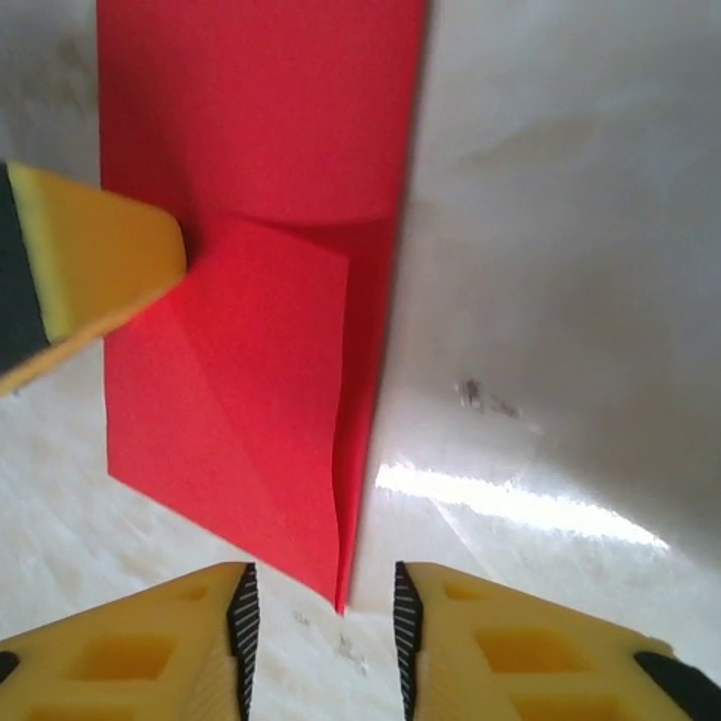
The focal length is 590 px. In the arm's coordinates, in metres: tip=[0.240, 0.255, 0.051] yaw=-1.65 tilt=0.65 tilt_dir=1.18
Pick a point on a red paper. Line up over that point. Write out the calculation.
Red paper: at (254, 119)
Where the gripper would land: (441, 489)
Error right in the image ~ -0.048 m
Error up in the image ~ 0.077 m
Image right, in the arm's axes = (cos(yaw), sin(yaw)) = (cos(-1.65), sin(-1.65)) = (-0.079, -0.997)
Image up, in the arm's axes = (-sin(yaw), cos(yaw)) = (0.997, -0.079)
Move = error right * image right + error up * image up = -0.048 * (-0.079, -0.997) + 0.077 * (0.997, -0.079) = (0.081, 0.042) m
Goal = tip + move = (0.240, 0.255) + (0.081, 0.042) = (0.321, 0.297) m
Length of the move = sqrt(0.081**2 + 0.042**2) = 0.091 m
Lined up to begin with (within 0.02 m)? 0.091 >= 0.02, so no
